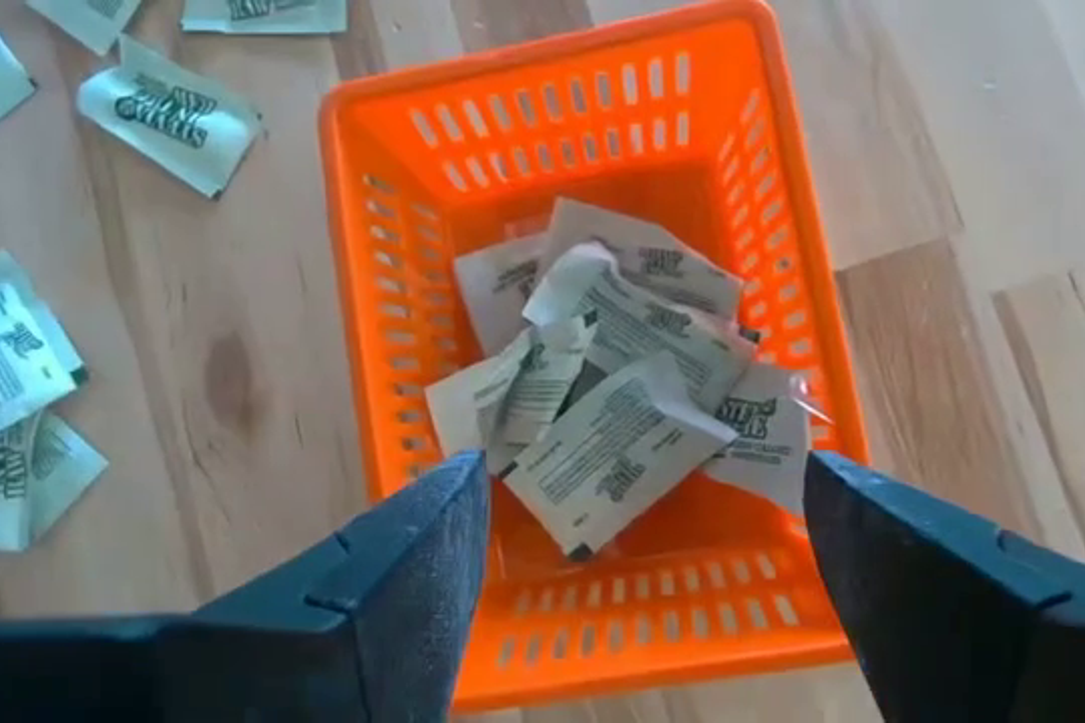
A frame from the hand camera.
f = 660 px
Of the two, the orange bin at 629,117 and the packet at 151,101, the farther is the packet.
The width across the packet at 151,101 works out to 0.032m.
